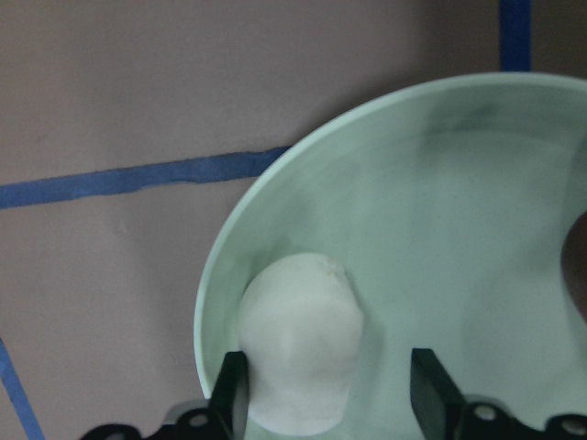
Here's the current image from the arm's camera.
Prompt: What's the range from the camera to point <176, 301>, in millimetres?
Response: 187

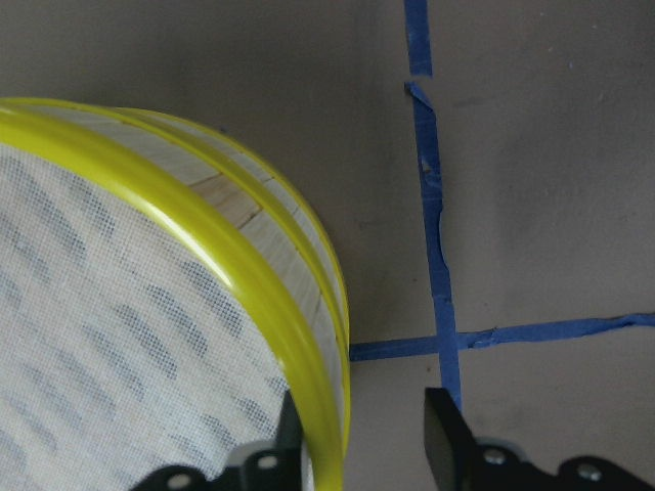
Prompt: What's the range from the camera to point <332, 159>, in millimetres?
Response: 228

